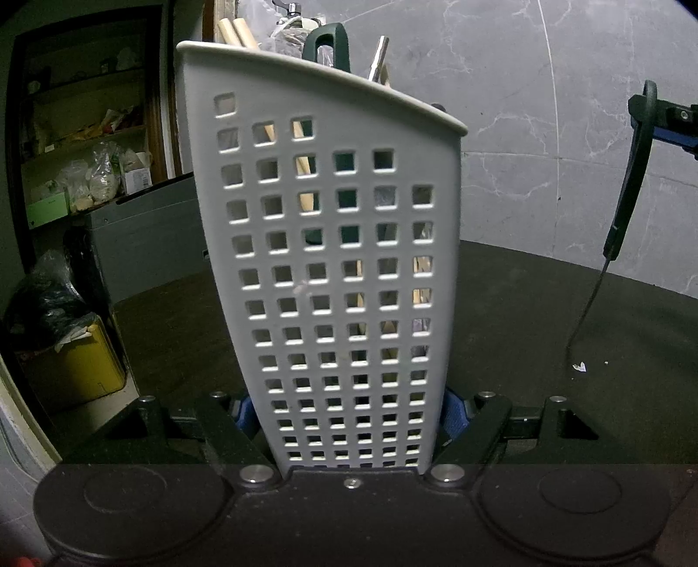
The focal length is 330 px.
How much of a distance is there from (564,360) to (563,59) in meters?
0.378

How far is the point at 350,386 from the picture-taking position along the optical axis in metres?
0.101

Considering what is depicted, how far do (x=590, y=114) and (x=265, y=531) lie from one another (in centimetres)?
47.3

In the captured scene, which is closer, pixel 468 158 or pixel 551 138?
pixel 551 138

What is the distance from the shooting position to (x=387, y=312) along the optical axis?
0.090 meters

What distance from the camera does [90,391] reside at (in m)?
1.087

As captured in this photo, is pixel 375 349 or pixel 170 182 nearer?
pixel 375 349

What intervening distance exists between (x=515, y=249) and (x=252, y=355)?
0.437 m

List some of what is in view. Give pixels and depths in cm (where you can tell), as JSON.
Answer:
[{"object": "scissors", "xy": [634, 174]}, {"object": "caddy", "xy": [331, 271], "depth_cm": 8.5}, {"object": "dark green handle", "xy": [329, 40]}, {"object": "metal handle", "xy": [378, 57]}]

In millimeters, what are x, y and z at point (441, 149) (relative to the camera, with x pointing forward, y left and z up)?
(70, -22, 36)

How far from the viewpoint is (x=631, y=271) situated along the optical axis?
30.7 centimetres

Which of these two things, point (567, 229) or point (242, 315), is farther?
point (567, 229)

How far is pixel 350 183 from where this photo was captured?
0.244 feet

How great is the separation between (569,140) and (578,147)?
1.5 cm

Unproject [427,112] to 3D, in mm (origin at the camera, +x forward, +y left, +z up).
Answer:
(66, -18, 43)

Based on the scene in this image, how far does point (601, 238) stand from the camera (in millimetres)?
328

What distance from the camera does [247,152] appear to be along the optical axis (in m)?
0.070

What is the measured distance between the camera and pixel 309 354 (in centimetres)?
9.6
